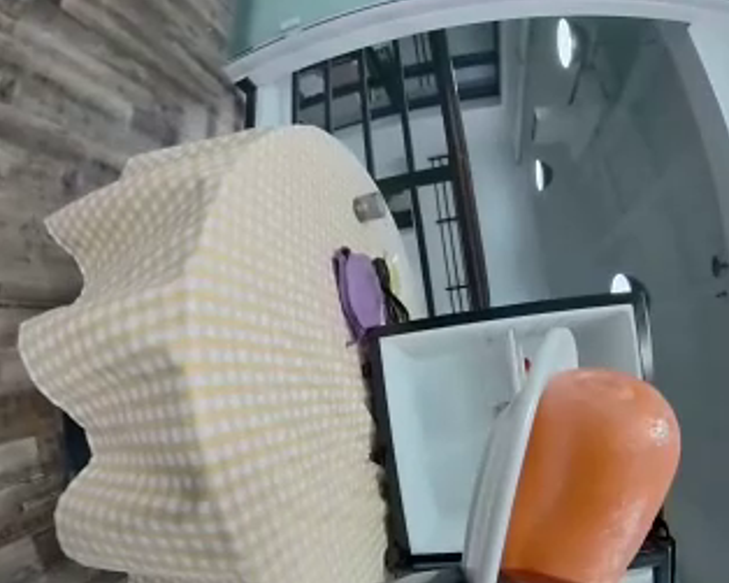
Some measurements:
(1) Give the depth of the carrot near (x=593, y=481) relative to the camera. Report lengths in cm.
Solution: 7.2 cm
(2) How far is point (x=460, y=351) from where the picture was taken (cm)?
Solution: 65.6 cm
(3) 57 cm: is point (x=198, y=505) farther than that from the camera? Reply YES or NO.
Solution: NO
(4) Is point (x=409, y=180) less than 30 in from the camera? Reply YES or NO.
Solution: NO
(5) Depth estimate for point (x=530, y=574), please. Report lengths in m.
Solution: 0.069 m
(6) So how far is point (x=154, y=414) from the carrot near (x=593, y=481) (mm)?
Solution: 311 mm
